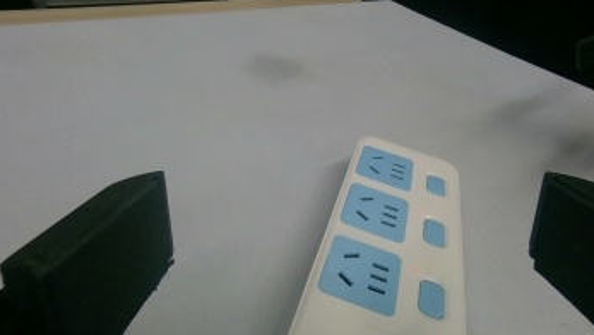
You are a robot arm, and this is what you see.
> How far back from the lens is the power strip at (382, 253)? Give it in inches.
7.0in
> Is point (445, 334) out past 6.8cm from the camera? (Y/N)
Y
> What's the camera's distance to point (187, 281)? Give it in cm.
18.7cm
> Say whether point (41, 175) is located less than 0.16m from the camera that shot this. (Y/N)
N
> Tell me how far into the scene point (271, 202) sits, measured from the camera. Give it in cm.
23.5cm
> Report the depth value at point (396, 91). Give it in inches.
15.2in
